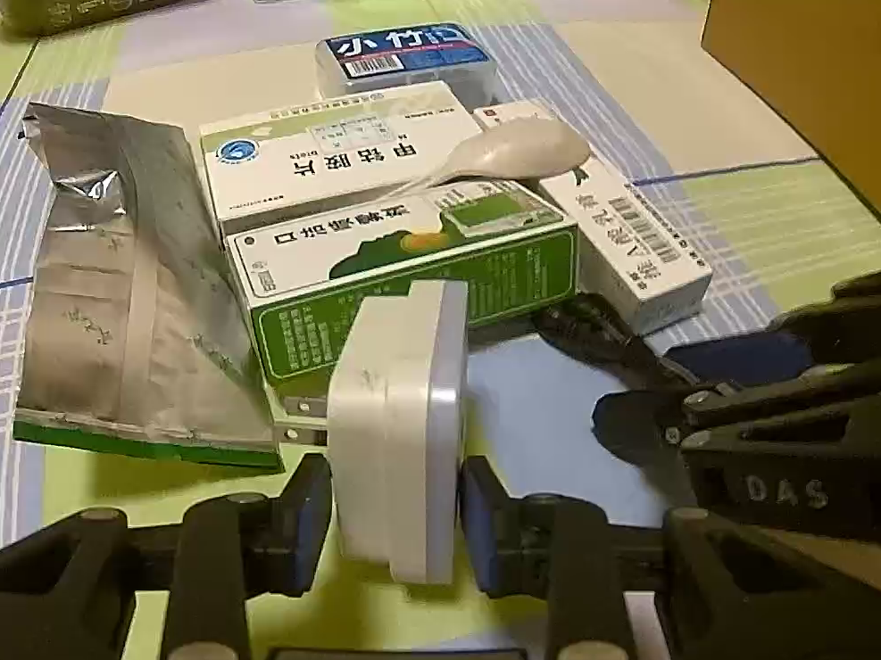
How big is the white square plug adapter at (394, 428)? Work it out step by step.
True size: about 6.6 cm
Edge pixels: (388, 570), (400, 295)
Size in the image = sqrt((400 - 388)^2 + (570 - 295)^2) = 275 px
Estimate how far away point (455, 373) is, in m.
0.143
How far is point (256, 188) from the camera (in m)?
0.253
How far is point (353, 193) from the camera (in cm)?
25.3
